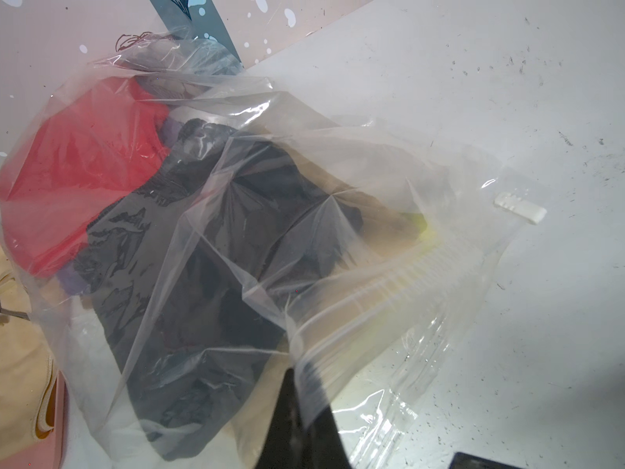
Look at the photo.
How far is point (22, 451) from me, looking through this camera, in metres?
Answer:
Its depth is about 0.313 metres.
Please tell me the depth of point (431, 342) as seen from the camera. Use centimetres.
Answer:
It's about 28.4 centimetres away.
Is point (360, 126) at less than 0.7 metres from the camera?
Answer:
yes
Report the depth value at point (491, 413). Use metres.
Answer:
It's about 0.259 metres away.
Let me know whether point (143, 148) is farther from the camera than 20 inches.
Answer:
no
